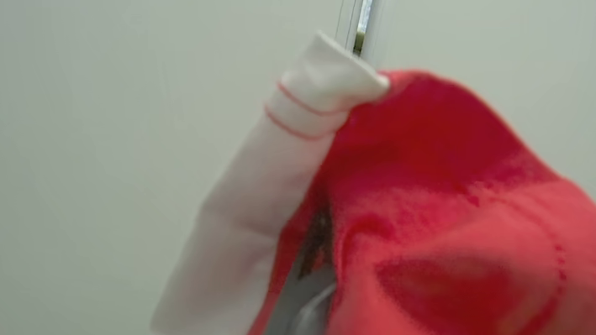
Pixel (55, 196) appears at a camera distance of 59.3 cm.
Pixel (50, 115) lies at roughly 58.1 cm from the camera.
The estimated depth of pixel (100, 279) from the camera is 61.5 cm.
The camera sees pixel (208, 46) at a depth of 59.9 cm.
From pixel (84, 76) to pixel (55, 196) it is 16.8 cm.
